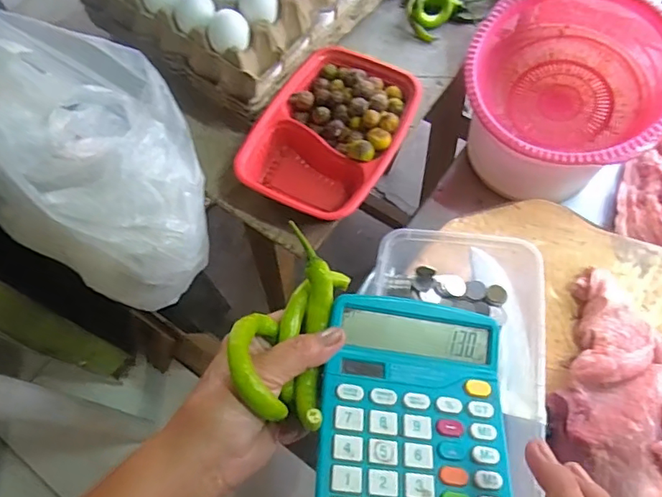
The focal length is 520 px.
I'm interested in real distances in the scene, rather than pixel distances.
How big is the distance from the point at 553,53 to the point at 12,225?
689 mm

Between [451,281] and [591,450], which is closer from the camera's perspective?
[591,450]

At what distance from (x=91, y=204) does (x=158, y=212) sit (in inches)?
2.29

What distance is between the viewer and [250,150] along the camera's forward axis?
559mm

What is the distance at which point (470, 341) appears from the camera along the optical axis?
1.162 feet

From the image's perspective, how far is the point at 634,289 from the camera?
570 millimetres

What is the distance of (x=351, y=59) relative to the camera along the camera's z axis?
2.021ft

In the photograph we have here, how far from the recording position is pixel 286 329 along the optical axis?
13.44 inches

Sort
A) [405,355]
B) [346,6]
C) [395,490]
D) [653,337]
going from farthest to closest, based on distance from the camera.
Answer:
1. [346,6]
2. [653,337]
3. [405,355]
4. [395,490]

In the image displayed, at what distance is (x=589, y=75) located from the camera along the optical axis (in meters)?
0.677

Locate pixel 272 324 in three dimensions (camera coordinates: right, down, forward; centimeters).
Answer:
(-3.8, 5.0, 34.0)

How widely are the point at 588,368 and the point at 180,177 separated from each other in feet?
1.423

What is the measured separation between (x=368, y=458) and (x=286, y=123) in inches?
15.46

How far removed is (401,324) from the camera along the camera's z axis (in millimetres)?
351

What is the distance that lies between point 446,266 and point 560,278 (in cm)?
12.6

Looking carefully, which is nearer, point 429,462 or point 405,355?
point 429,462

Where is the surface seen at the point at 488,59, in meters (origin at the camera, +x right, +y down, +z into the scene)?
(0.202, -0.242, 0.664)

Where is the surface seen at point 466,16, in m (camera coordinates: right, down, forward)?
(0.177, -0.303, 0.675)

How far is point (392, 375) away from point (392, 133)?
30.7 cm

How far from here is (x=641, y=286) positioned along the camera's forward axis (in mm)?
573

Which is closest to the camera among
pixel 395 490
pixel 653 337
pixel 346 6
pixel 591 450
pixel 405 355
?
pixel 395 490

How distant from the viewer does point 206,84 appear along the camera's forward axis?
61.4 cm
